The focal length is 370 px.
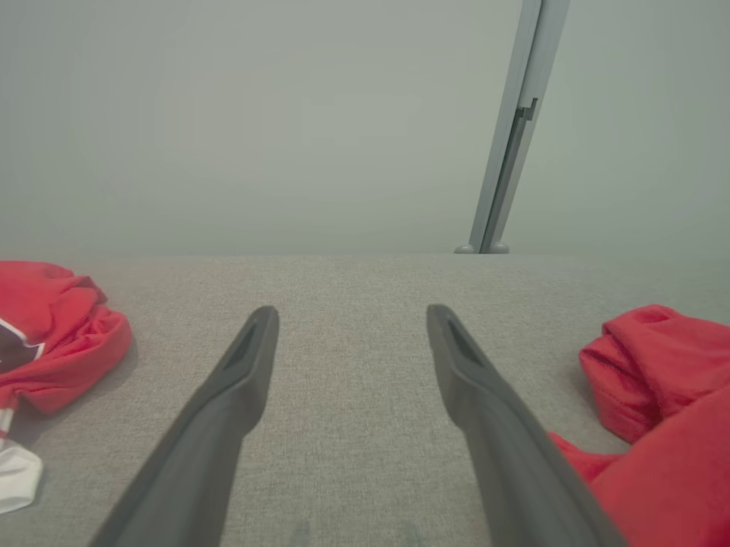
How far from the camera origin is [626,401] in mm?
206

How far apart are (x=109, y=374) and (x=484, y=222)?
2.161ft

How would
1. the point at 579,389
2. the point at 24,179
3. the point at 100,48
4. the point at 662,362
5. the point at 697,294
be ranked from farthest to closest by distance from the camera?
the point at 24,179 > the point at 100,48 > the point at 697,294 > the point at 579,389 > the point at 662,362

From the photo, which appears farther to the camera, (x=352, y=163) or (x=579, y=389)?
(x=352, y=163)

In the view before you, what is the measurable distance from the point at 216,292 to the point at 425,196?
45.5 centimetres

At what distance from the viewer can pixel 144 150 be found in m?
0.575

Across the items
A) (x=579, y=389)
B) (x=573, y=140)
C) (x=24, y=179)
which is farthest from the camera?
(x=573, y=140)

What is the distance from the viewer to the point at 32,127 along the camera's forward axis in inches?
20.98

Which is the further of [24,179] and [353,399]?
[24,179]

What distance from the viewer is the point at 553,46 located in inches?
23.31

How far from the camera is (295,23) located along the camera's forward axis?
1.727ft

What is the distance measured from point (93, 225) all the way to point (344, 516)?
0.666 metres

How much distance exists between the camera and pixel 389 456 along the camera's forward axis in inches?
7.62

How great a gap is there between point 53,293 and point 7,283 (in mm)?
37

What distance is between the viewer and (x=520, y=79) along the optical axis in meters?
0.610

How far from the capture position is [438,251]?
0.743 metres

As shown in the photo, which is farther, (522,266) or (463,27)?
(463,27)

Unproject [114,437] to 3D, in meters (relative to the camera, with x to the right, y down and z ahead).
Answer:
(-0.136, 0.090, 0.194)

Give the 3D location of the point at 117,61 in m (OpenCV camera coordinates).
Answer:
(-0.344, -0.296, 0.513)

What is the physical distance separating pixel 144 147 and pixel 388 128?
38.2 cm

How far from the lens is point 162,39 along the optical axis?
51.0cm

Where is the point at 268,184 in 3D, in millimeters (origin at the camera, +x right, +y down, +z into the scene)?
(-161, -148, 630)

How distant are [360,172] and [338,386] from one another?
47.6 centimetres
